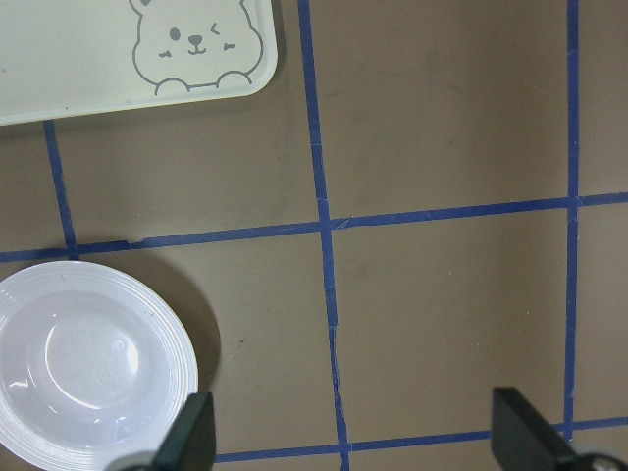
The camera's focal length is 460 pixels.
- estimated depth of point <464, 439>: 48.6 centimeters
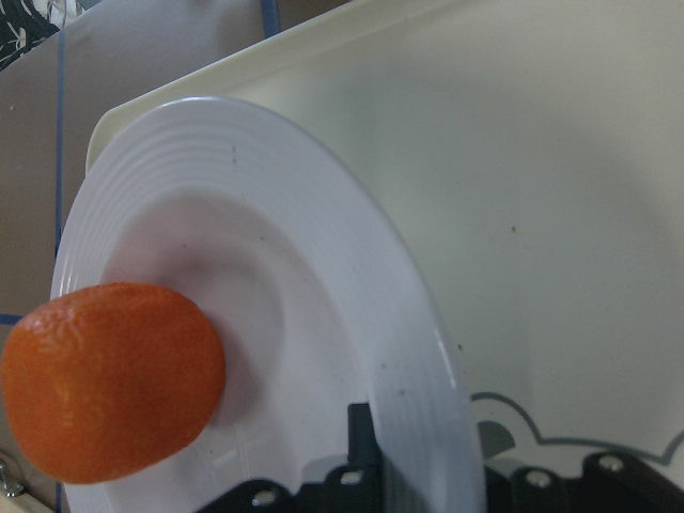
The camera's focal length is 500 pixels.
- estimated depth of point <354, 324>: 12.7 centimeters
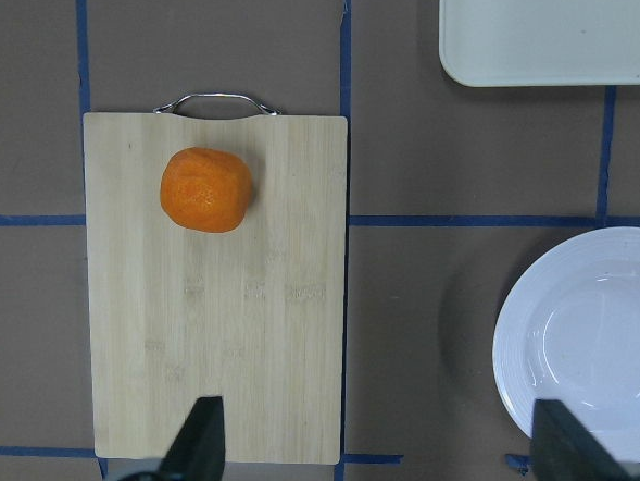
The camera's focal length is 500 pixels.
- estimated depth of point <47, 346>: 50.4 centimeters
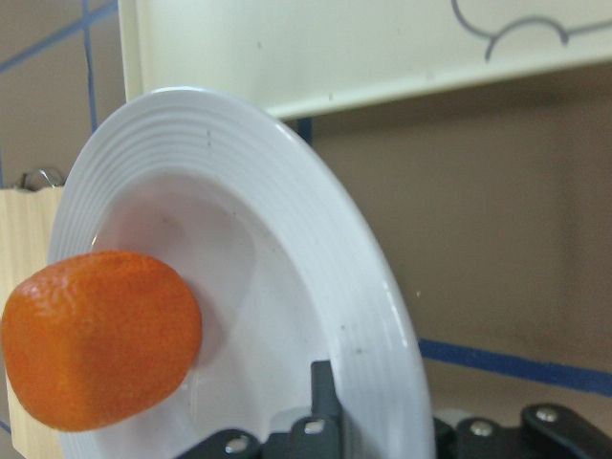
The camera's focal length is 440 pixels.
- estimated depth of point <86, 168>: 19.4 centimeters
